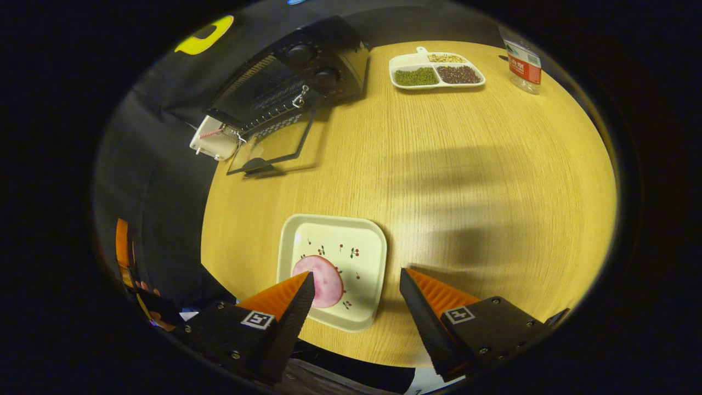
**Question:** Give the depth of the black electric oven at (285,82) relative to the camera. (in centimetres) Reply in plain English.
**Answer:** About 30.2 centimetres.

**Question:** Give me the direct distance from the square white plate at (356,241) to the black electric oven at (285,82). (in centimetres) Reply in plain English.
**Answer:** Just about 42.2 centimetres.

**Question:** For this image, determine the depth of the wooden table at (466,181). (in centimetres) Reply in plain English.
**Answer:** I'd say 15.4 centimetres.

